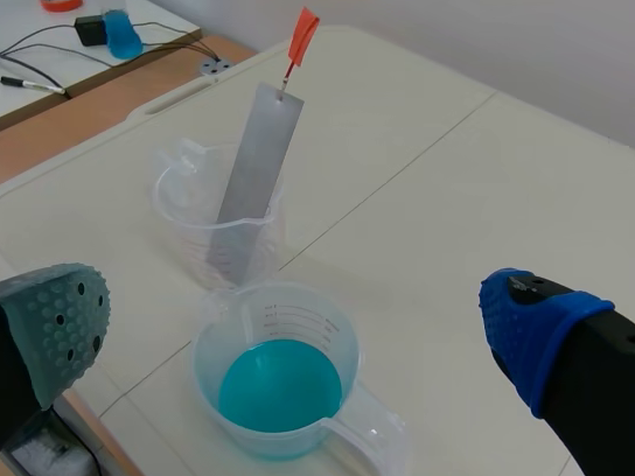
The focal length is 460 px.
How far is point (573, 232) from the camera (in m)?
0.42
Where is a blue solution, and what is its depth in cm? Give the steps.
Position in the image: (124, 42)
Endpoints: (107, 41), (133, 28)
Size in pixels = √((133 − 107)² + (41 − 28)²) = 29 px
Actual size ≈ 6.2 cm
Distance = focal length × actual size ÷ size in pixels = 460 × 6.2 ÷ 29 = 98.3 cm
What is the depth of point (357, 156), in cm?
47.4
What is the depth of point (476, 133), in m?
0.50
